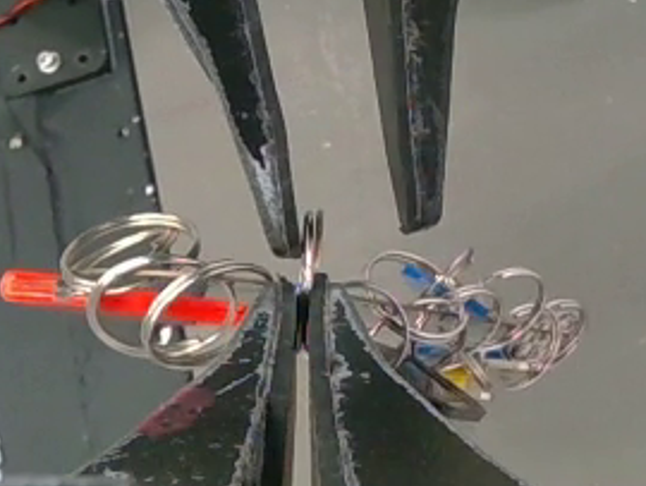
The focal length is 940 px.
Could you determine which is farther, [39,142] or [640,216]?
[39,142]

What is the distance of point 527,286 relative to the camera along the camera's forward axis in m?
0.488

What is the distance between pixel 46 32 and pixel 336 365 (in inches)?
20.01

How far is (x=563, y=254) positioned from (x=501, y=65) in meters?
0.110

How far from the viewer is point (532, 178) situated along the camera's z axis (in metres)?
0.497

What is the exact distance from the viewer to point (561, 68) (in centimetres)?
50.5

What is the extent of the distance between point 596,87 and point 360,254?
15.6cm

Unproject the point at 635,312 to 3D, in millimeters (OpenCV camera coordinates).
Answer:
(157, 35, 475)

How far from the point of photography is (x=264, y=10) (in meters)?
0.548

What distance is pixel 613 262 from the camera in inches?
18.94

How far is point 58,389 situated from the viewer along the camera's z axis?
526 millimetres

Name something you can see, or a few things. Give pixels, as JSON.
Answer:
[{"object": "red key", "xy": [80, 288]}, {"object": "keyring", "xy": [309, 243]}, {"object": "keys", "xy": [472, 314]}]

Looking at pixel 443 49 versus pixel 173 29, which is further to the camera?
pixel 173 29

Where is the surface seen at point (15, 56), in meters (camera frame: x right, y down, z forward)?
(-0.189, -0.115, 0.569)

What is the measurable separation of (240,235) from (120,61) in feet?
0.440

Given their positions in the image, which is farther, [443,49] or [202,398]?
[443,49]

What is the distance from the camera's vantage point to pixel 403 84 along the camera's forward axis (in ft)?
0.455

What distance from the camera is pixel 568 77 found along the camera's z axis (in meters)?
0.503
